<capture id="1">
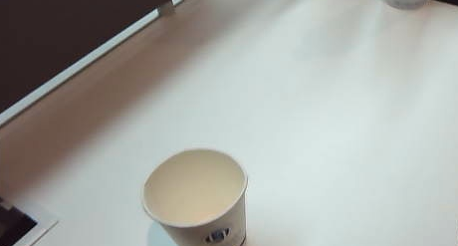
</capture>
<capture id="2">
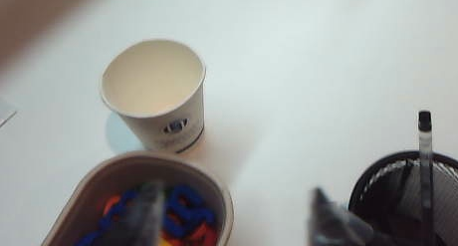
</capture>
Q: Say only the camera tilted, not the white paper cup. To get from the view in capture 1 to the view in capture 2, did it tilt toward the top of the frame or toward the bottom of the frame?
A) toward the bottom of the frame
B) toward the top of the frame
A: A
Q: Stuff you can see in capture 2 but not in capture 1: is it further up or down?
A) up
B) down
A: B
